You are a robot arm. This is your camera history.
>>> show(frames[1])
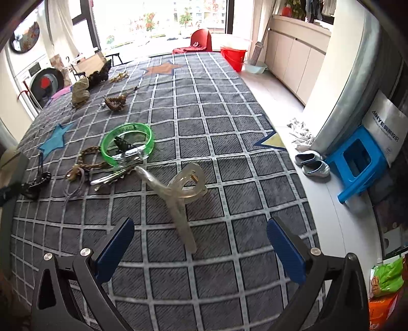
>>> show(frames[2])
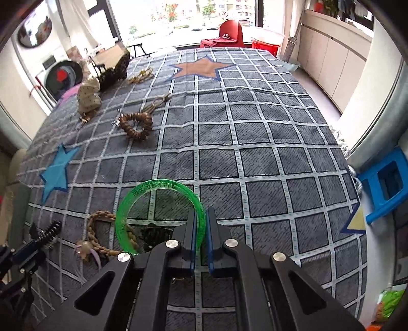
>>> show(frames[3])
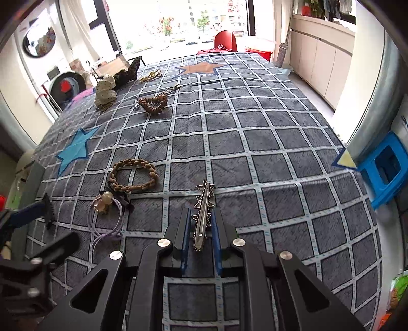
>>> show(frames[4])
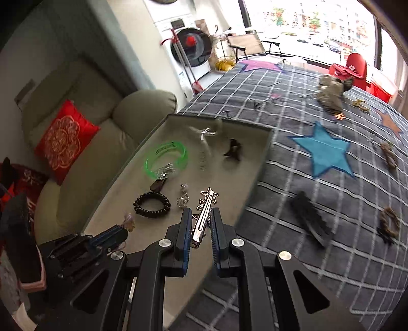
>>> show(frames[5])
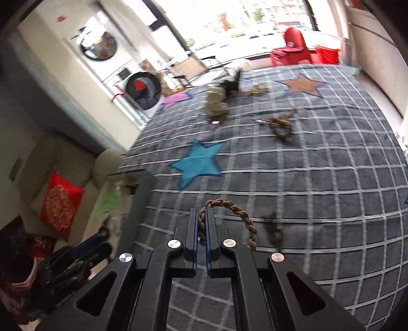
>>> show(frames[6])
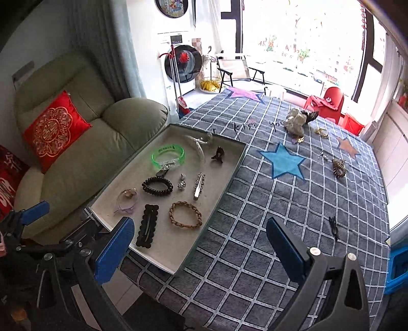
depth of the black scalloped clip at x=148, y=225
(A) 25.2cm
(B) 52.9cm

(A)

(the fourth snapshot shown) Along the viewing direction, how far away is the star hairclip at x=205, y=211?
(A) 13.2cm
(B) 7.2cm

(A)

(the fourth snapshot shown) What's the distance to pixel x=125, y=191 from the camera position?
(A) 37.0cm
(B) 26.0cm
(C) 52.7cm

(B)

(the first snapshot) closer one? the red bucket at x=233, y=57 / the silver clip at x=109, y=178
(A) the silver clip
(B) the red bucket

(A)

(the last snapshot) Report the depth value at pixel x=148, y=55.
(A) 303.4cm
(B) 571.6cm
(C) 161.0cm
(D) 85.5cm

(D)

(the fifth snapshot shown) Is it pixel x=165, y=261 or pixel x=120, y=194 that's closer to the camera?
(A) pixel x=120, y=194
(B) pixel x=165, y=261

(B)

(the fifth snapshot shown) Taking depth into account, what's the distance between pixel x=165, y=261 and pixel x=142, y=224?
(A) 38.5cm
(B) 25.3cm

(B)

